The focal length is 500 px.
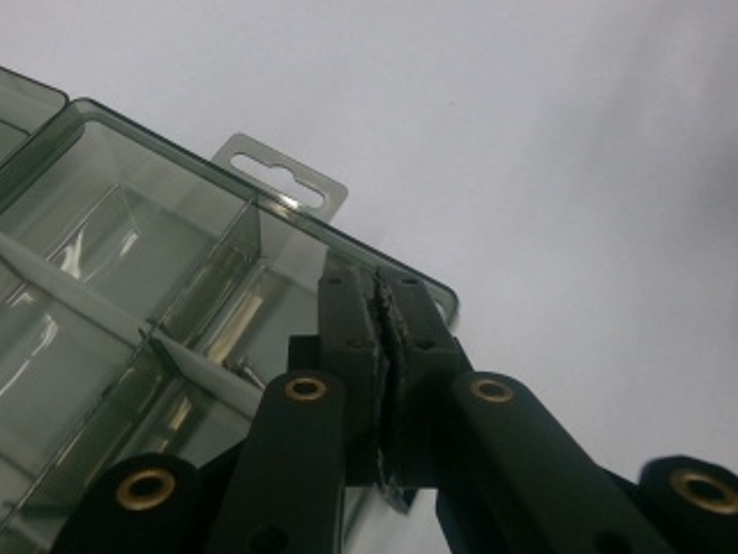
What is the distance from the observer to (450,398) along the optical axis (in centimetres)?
7.3

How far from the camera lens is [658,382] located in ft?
0.611

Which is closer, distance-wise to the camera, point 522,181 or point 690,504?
point 690,504

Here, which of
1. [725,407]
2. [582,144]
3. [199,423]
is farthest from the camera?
[582,144]

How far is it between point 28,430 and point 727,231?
27.2 cm

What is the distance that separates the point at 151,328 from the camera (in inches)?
4.71

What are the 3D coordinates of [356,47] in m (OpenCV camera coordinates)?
(-0.006, -0.107, 0.234)

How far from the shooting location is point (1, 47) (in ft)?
0.657

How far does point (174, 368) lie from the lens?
145 mm

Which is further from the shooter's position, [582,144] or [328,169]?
[582,144]

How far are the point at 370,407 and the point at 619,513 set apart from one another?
37 millimetres

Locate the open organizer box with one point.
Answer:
[77, 301]

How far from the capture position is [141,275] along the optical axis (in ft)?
0.553

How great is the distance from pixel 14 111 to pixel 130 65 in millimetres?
58

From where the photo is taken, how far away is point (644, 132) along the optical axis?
239 millimetres

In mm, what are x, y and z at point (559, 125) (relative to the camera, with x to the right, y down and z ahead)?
(85, -68, 233)

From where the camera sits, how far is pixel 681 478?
0.060 metres
